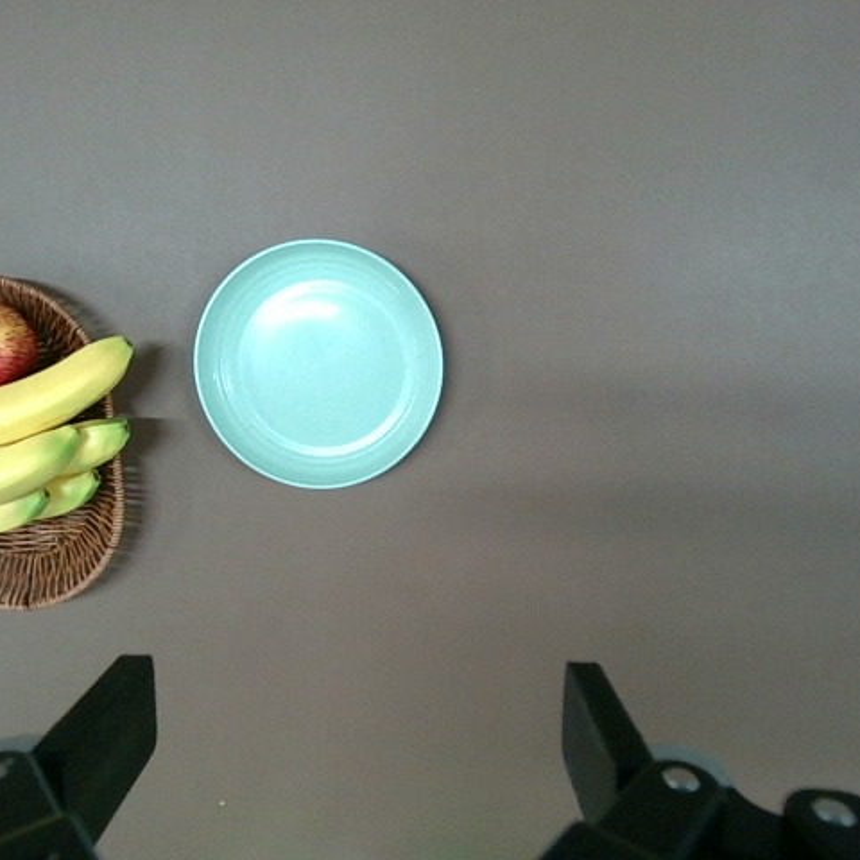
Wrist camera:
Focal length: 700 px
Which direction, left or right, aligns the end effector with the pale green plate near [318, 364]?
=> left
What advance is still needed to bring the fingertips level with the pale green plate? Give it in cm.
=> 41.5
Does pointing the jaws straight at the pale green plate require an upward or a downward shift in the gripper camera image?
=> up
